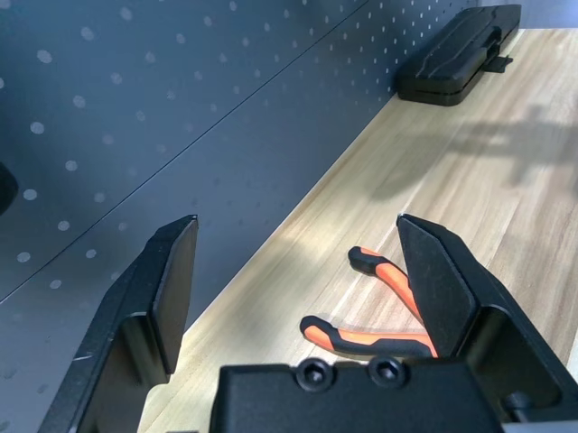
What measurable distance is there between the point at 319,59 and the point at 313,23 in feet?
0.10

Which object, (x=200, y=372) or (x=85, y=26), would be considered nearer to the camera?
(x=85, y=26)

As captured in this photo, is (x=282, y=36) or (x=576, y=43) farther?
(x=576, y=43)

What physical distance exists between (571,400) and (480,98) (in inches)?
18.46

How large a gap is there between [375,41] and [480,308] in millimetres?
398

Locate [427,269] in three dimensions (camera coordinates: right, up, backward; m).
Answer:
(0.042, -0.016, -0.106)

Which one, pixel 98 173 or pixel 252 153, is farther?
pixel 252 153

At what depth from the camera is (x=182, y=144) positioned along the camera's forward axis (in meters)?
0.24

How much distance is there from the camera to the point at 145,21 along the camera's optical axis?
20.3cm

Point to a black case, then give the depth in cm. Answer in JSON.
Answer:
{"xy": [461, 53], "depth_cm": 46.8}

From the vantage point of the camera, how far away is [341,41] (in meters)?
0.35

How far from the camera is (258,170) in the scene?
306 millimetres

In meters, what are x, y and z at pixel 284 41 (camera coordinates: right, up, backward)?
(-0.003, 0.146, -0.292)

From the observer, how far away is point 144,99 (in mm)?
215

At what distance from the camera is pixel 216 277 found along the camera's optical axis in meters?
0.30

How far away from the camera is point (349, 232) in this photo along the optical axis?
331mm

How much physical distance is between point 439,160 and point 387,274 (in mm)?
167

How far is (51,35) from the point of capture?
17.1cm
